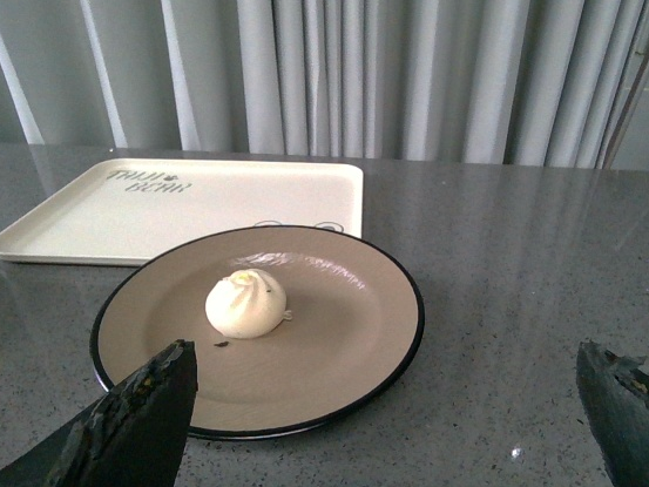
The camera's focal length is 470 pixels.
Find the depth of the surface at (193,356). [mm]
Its depth is about 99 millimeters.
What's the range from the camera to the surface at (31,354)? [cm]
It's about 35.3 centimeters away.
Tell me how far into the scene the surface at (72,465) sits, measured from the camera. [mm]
About 64 millimeters.
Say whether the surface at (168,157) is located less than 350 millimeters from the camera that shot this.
No
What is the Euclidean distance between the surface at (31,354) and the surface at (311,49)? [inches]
Roughly 19.9 inches.
